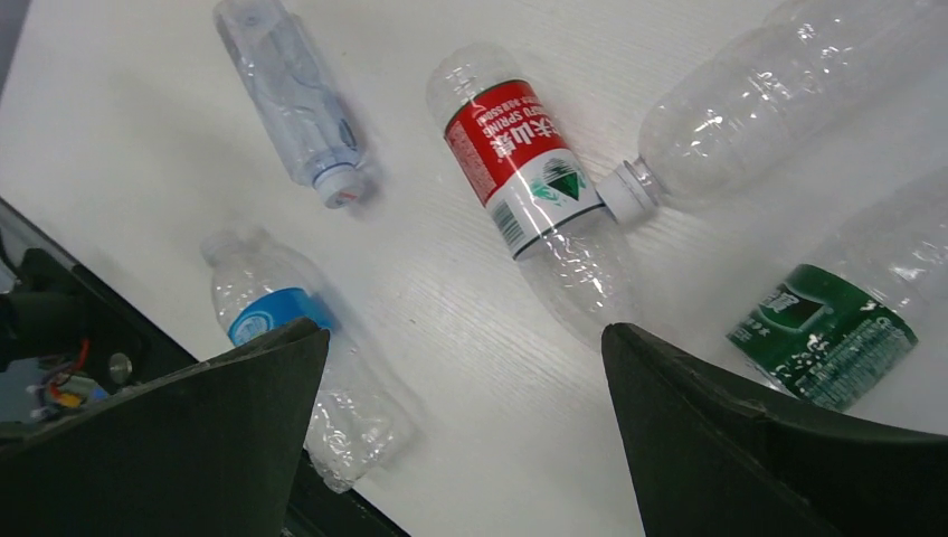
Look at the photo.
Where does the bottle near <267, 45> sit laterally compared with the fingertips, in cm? Left by 15.3 cm
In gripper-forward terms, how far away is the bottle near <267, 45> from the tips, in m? 0.282 m
